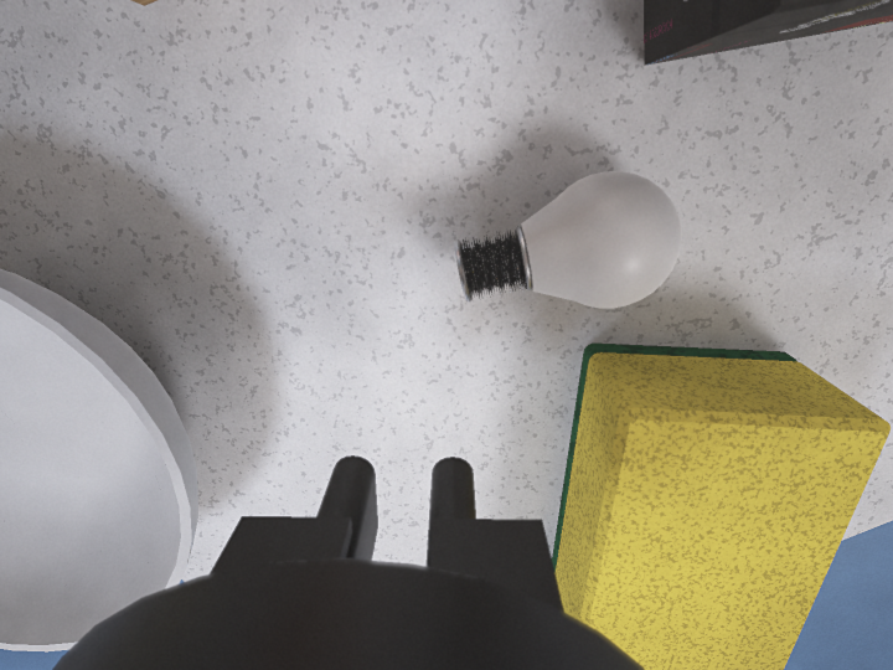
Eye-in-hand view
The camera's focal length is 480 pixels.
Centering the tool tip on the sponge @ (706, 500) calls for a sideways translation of 0.073 meters right.
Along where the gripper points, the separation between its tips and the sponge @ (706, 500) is 0.008 meters.
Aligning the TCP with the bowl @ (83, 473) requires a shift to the left.
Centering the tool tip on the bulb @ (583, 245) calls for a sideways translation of 0.039 meters right.
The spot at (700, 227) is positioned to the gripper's right.
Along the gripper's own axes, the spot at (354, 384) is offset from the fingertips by 0.021 meters left, 0.002 meters up and 0.052 meters forward.
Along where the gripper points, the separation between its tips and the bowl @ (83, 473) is 0.051 meters.
